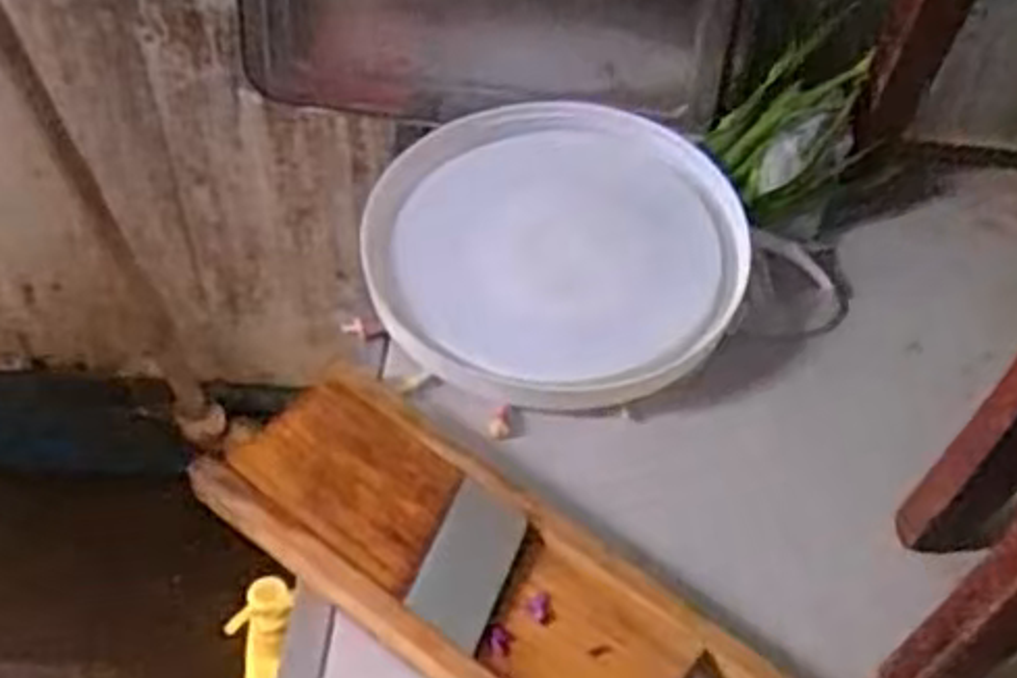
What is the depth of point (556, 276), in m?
0.720
